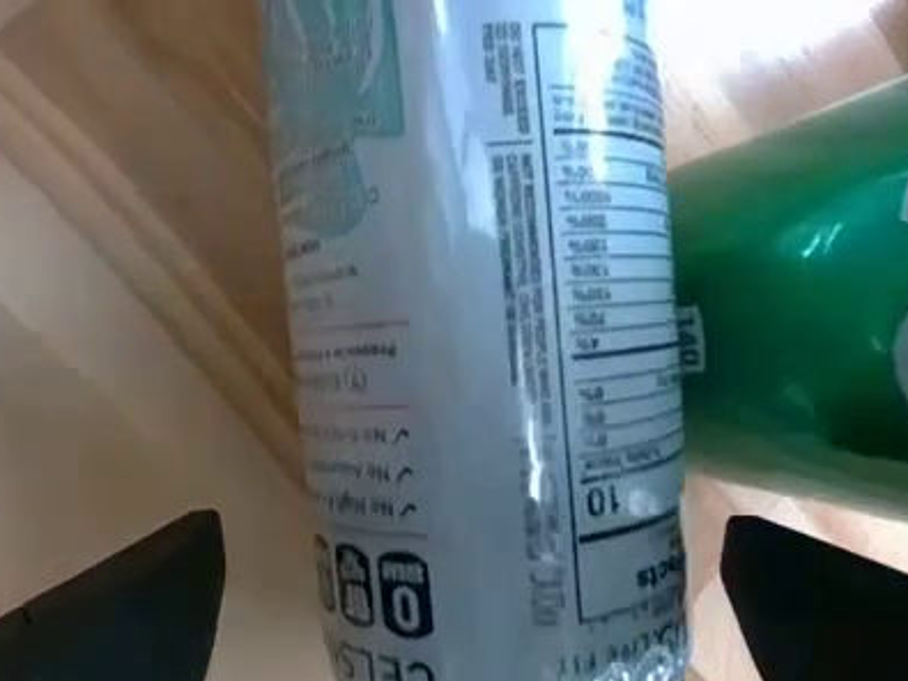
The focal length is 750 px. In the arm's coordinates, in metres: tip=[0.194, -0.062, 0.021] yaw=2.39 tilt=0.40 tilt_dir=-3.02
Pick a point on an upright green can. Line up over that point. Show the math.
Upright green can: pixel (890, 323)
Going straight down, the gripper lands at: (495, 540)
Error right in the image ≈ 0.032 m
Error up in the image ≈ 0.030 m
Image right, in the arm's axes = (cos(yaw), sin(yaw)) = (cos(2.39), sin(2.39)) = (-0.731, 0.683)
Image up, in the arm's axes = (-sin(yaw), cos(yaw)) = (-0.683, -0.731)
Move = error right × image right + error up × image up = 0.032 × (-0.731, 0.683) + 0.030 × (-0.683, -0.731) = (-0.044, 0.000) m
New position = tip + move = (0.194, -0.062) + (-0.044, 0.000) = (0.150, -0.062) m
Distance to move = √((-0.044)² + 0.000²) = 0.044 m
Already lined up (within 0.02 m)? 0.044 ≥ 0.02, so no
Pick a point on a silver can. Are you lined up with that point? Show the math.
Silver can: pixel (476, 346)
Going straight down, the gripper lands at: (495, 540)
Error right in the image ≈ -0.009 m
Error up in the image ≈ 0.027 m
Image right, in the arm's axes = (cos(yaw), sin(yaw)) = (cos(2.39), sin(2.39)) = (-0.731, 0.683)
Image up, in the arm's axes = (-sin(yaw), cos(yaw)) = (-0.683, -0.731)
Move = error right × image right + error up × image up = -0.009 × (-0.731, 0.683) + 0.027 × (-0.683, -0.731) = (-0.012, -0.026) m
New position = tip + move = (0.194, -0.062) + (-0.012, -0.026) = (0.182, -0.088) m
Distance to move = √((-0.012)² + (-0.026)²) = 0.029 m
Lined up (within 0.02 m)? 0.029 ≥ 0.02, so no
